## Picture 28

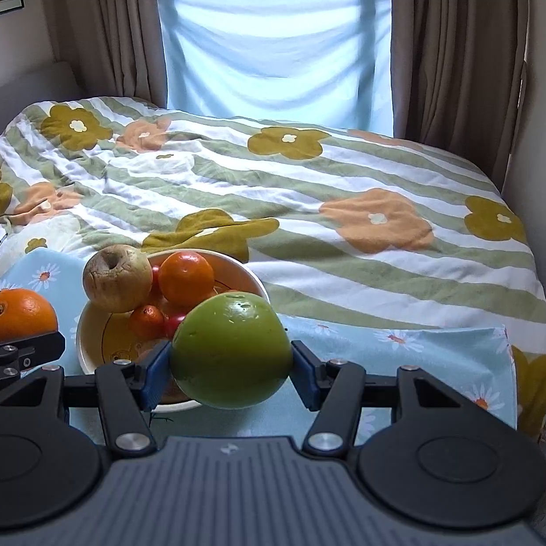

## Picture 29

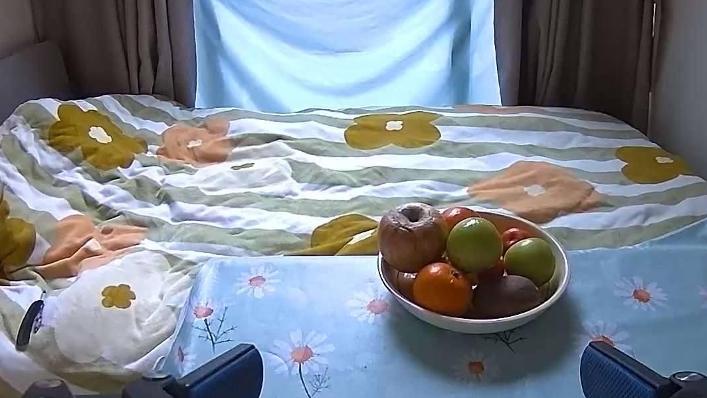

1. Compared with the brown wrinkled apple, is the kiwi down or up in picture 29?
down
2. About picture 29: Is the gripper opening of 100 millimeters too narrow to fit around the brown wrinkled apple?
Nope
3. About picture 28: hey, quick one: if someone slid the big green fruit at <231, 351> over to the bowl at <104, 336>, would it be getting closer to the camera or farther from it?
farther
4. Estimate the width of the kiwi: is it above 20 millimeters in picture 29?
Yep
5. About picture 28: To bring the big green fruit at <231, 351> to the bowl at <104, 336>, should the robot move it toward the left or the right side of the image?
left
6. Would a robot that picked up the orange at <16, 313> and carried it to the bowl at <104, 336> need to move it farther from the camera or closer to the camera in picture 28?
farther
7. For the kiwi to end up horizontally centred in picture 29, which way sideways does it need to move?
left
